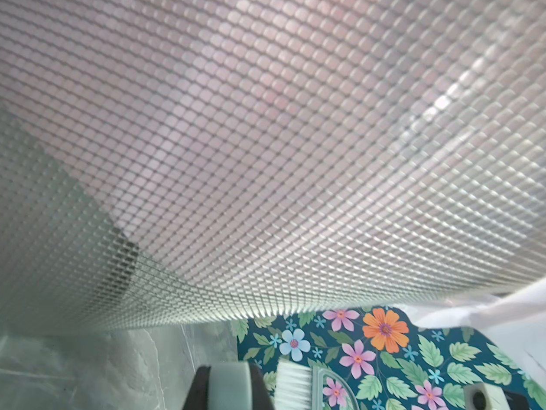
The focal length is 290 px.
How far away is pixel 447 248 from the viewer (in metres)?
0.106

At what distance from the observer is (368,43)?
2.99 inches

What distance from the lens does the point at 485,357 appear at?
0.807 meters

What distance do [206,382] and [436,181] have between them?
0.083 metres

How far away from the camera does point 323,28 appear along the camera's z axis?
0.075m

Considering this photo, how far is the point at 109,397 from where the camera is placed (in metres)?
0.211

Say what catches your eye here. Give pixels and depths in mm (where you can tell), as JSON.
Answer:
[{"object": "pale brush", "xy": [295, 403], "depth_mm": 295}, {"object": "mesh bin", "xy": [236, 133]}]

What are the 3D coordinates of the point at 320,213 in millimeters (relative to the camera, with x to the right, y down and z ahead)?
(14, 3, 93)

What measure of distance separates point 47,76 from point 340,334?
0.915 metres

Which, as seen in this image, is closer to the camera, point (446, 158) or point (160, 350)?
point (446, 158)

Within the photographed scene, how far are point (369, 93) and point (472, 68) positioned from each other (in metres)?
0.023

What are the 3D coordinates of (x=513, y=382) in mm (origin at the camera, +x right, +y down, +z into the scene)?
(564, 399, 772)

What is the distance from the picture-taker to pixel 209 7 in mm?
75

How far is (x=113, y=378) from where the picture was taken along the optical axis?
0.222 metres

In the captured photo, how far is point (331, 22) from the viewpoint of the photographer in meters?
0.075

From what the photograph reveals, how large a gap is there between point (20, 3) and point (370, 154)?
0.353 feet

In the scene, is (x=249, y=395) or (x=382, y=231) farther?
(x=382, y=231)

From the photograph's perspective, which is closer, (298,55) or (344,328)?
(298,55)
